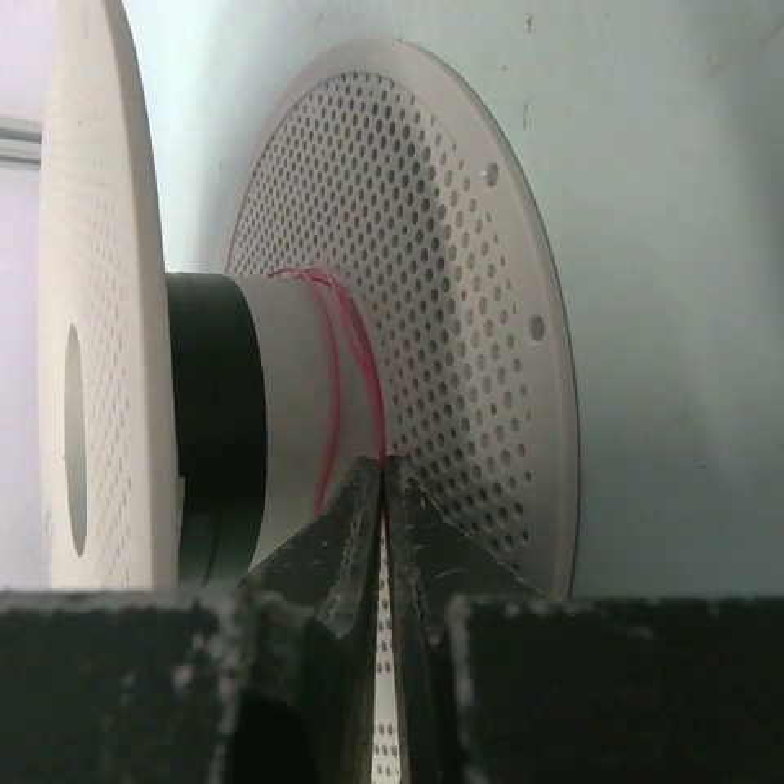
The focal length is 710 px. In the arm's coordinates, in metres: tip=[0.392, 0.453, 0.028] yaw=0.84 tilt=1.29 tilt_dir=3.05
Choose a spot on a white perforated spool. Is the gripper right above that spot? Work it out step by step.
White perforated spool: at (386, 196)
Going straight down, the gripper lands at: (382, 475)
Error right in the picture ≈ -0.011 m
Error up in the picture ≈ 0.062 m
Picture right, in the arm's axes = (cos(yaw), sin(yaw)) = (cos(0.84), sin(0.84)) = (0.667, 0.745)
Picture up, in the arm's axes = (-sin(yaw), cos(yaw)) = (-0.745, 0.667)
Move = error right · picture right + error up · picture up = -0.011 · (0.667, 0.745) + 0.062 · (-0.745, 0.667) = (-0.054, 0.033) m
New position = tip + move = (0.392, 0.453) + (-0.054, 0.033) = (0.338, 0.486) m
Distance to move = √((-0.054)² + 0.033²) = 0.063 m
Lined up (within 0.02 m)? 0.063 ≥ 0.02, so no
